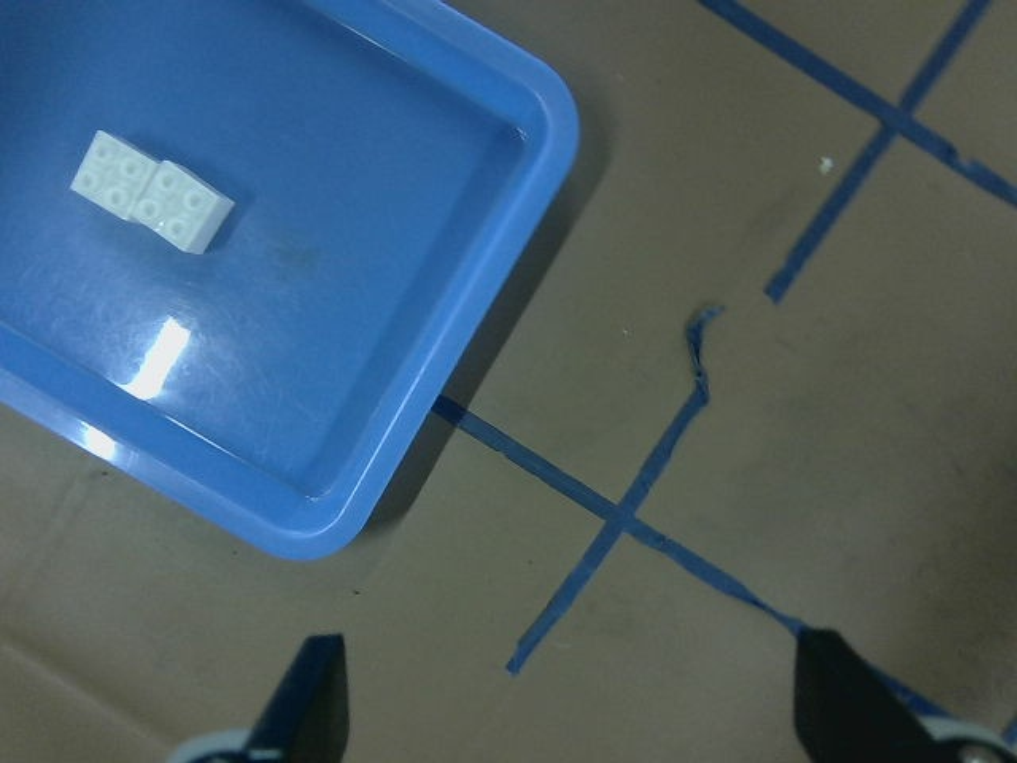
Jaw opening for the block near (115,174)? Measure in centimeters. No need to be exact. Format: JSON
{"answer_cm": 3}
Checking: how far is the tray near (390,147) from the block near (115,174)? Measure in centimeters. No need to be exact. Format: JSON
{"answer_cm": 13}
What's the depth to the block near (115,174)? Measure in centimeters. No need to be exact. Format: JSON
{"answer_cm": 35}
